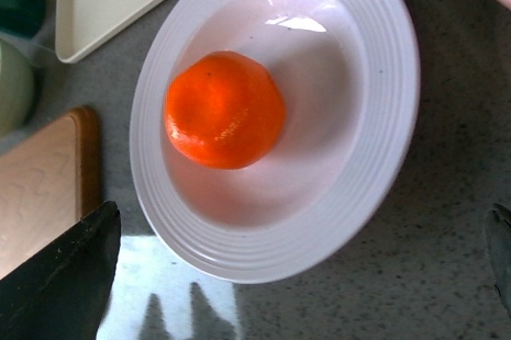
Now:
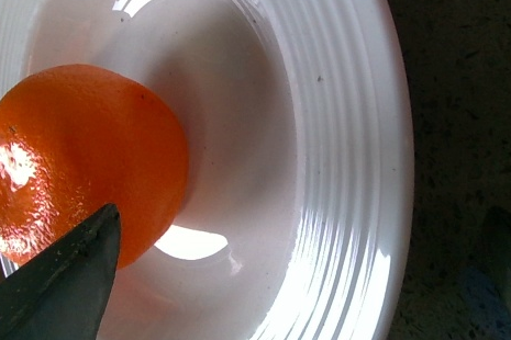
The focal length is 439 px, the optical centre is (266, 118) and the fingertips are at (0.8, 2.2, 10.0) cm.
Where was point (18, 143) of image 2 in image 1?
[210, 83]
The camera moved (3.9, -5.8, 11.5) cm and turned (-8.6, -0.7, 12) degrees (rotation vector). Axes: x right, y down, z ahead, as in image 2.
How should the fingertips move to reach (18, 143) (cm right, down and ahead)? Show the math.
Match in image 1: (210, 83)
Lens distortion: small
Without the rotation = (210, 83) rotated by (8.6, 0.7, -12) degrees = (201, 28)
Shift in x = 201 − 18 = 183 px
Pixels from centre = 201 − 266 = -65 px
Depth = (focal length × move right − pixels from centre × move ahead) / shift = (439 × 3.9 − (-65) × 11.5) / 183 = (1712.1 − (-747.5)) / 183 = 2459.6 / 183 = 13.4 cm
Right of the camera = (x − centre x) × depth / focal length = (18 − 266) × 13.4 / 439 = -7.6 cm
Down from the camera = (y − centre y) × depth / focal length = (143 − 118) × 13.4 / 439 = 0.8 cm
From the fingertips = (right, down, depth) − fingertips = (-7.6, 0.8, 13.4) − (0.8, 2.2, 10.0) = (-8.4, -1.4, 3.4) cm
Would closing now pinch that exact spot? no
